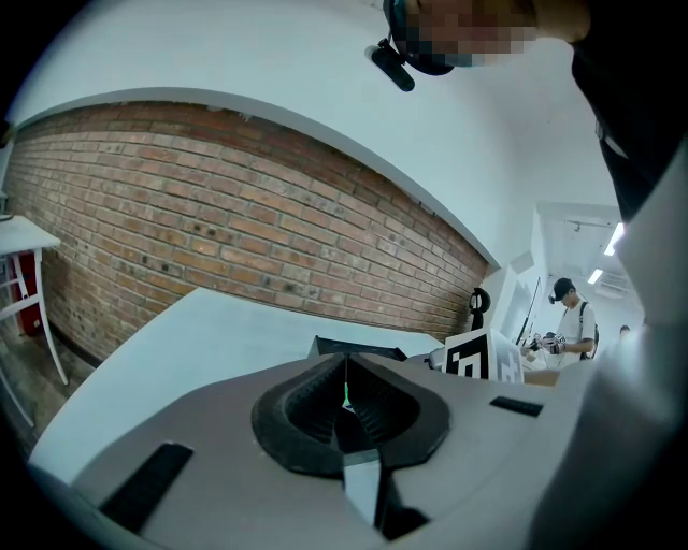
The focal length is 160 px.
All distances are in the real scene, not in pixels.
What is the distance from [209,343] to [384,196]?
0.80 metres

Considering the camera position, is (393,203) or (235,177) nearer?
(235,177)

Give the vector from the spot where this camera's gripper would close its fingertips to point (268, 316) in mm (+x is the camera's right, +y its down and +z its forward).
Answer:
(-262, 85, 391)

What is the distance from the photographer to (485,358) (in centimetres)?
10.9

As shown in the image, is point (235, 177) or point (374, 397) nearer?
point (374, 397)

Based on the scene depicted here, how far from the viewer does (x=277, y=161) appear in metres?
0.50

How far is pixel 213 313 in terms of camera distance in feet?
1.25

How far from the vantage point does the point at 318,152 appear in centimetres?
54.2

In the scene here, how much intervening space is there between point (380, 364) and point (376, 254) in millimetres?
670

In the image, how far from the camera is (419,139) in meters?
0.54

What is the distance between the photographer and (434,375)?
2.74 inches

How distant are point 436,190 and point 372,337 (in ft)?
2.31

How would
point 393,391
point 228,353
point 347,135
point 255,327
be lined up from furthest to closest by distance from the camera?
point 347,135, point 255,327, point 228,353, point 393,391

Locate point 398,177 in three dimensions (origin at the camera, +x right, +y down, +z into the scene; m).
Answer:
(0.220, -0.400, 0.592)

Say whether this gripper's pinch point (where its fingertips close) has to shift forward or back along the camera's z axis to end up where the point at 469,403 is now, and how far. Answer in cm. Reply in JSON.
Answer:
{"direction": "back", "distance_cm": 6.7}

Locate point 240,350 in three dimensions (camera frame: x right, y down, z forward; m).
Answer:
(-0.230, 0.168, 0.303)

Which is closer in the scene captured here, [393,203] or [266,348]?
[266,348]

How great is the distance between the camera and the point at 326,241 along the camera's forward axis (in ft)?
2.07

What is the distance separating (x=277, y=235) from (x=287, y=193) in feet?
0.52

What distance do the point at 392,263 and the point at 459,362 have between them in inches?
26.48

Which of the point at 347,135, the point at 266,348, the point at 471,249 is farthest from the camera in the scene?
the point at 471,249

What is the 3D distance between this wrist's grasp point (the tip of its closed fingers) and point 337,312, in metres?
0.61

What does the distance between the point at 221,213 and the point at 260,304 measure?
0.36 meters

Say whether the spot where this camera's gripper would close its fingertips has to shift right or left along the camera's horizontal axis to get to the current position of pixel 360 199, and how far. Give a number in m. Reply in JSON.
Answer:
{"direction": "right", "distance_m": 0.059}

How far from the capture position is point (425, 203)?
0.71m

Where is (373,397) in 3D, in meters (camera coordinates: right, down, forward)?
(0.016, 0.068, 0.076)

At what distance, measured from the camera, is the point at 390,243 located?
0.75 metres
